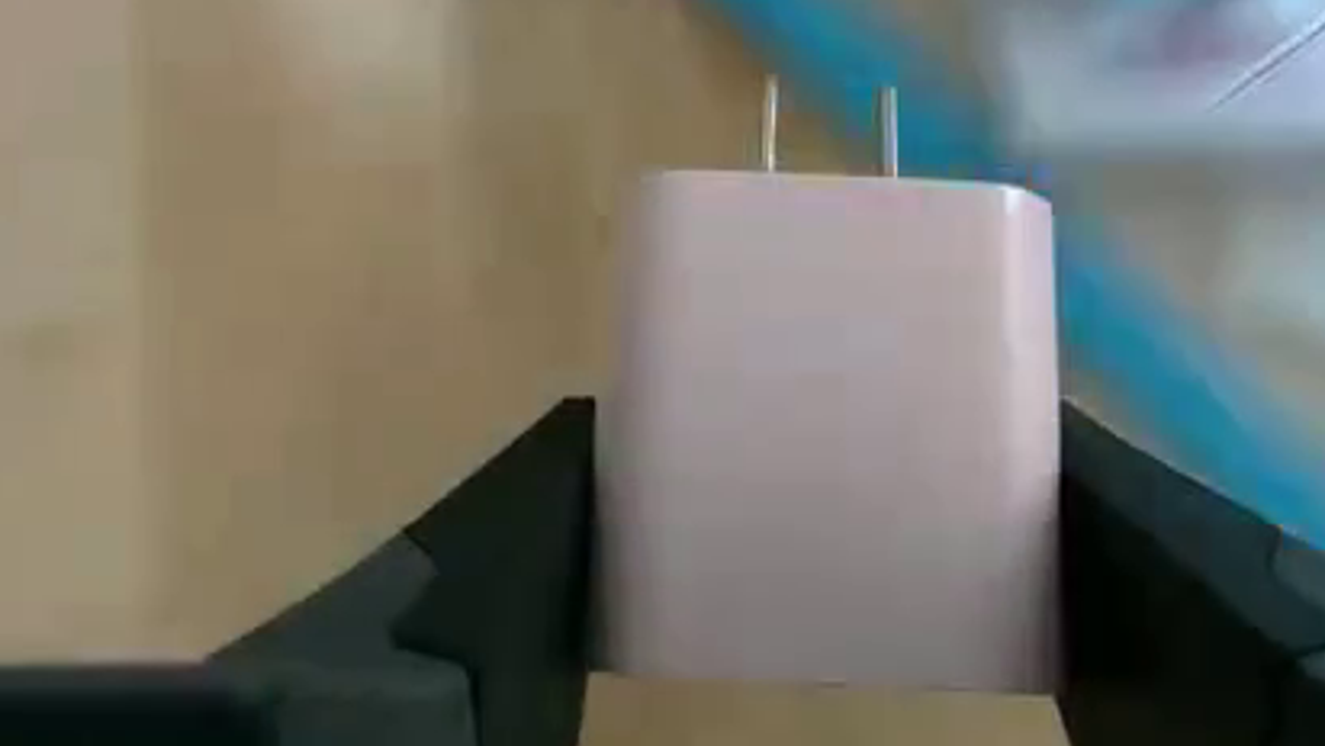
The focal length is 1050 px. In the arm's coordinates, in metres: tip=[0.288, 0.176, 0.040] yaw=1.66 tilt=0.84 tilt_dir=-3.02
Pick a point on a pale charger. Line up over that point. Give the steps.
Pale charger: pixel (831, 426)
Where the gripper would land: (839, 460)
Gap right in the image ≈ -0.002 m
Gap up in the image ≈ -0.005 m (as if seen from straight overhead; perspective puts the point's pixel above the landing spot)
Image right, in the arm's axes = (cos(yaw), sin(yaw)) = (cos(1.66), sin(1.66)) = (-0.089, 0.996)
Image up, in the arm's axes = (-sin(yaw), cos(yaw)) = (-0.996, -0.089)
Move = gap right × image right + gap up × image up = -0.002 × (-0.089, 0.996) + (-0.005) × (-0.996, -0.089) = (0.005, -0.002) m
Target = tip + move = (0.288, 0.176) + (0.005, -0.002) = (0.293, 0.174) m
Distance to move = √(0.005² + (-0.002)²) = 0.005 m
Lined up before the move (within 0.02 m)? 0.005 < 0.02, so yes
